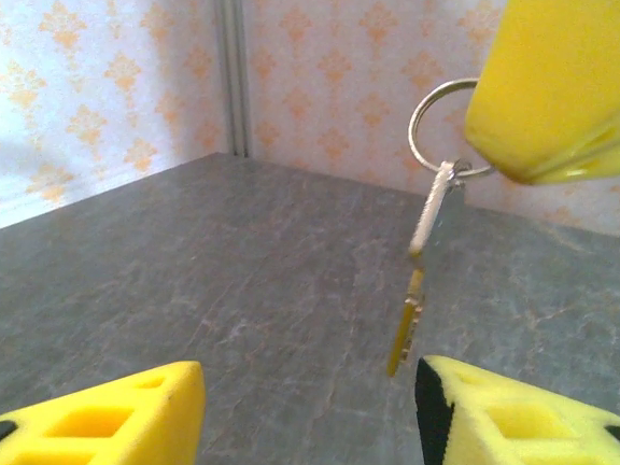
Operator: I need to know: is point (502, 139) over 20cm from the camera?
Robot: No.
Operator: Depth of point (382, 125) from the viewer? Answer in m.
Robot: 0.641m or so.
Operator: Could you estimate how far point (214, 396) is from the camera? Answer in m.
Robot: Roughly 0.285m from the viewpoint.
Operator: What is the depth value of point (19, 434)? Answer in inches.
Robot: Point (19, 434) sits about 2.5in away.
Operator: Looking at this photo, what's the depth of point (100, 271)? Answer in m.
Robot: That's 0.421m.
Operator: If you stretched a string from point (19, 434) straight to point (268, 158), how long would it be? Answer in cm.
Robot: approx 75.8cm
